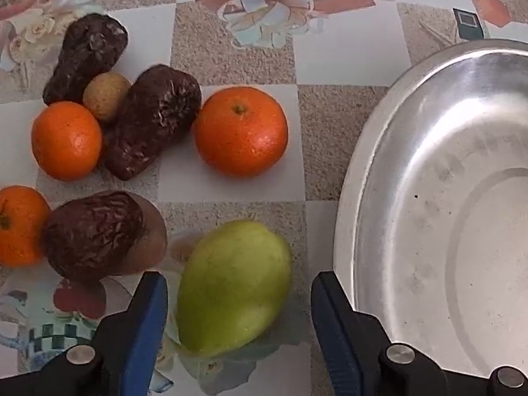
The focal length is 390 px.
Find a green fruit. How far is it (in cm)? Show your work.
Position in the image: (235, 279)
Opposite edges: (184, 269), (279, 311)
Size in the image = sqrt((279 - 184)**2 + (311 - 269)**2) = 104 px
True size ~ 3.6 cm
Distance from the camera = focal length * true size / size in the image = 390 * 3.6 / 104 = 13.5 cm
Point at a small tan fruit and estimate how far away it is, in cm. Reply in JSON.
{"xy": [106, 92], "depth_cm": 16.7}
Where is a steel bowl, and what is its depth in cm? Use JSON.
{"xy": [505, 226], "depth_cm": 15.8}
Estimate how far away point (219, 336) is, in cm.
12.4
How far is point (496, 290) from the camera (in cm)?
14.8
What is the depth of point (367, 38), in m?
0.196
